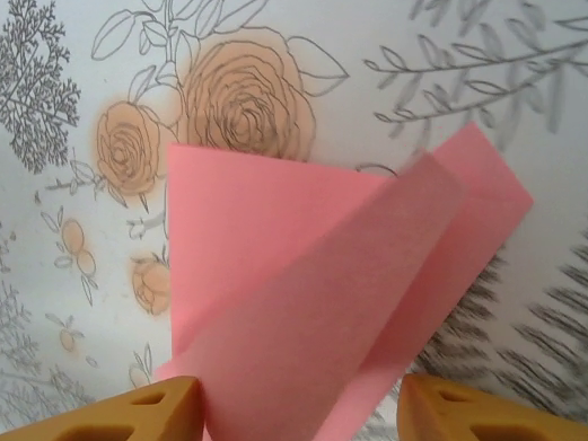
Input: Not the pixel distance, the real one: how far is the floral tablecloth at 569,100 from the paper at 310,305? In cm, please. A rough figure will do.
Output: Roughly 6 cm
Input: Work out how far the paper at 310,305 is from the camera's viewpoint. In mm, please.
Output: Roughly 87 mm
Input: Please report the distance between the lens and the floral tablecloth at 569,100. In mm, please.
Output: Roughly 70 mm
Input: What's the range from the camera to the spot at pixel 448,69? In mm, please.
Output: Roughly 79 mm
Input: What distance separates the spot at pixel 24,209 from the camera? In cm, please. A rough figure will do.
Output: Roughly 16 cm
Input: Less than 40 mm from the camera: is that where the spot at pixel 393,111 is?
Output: No
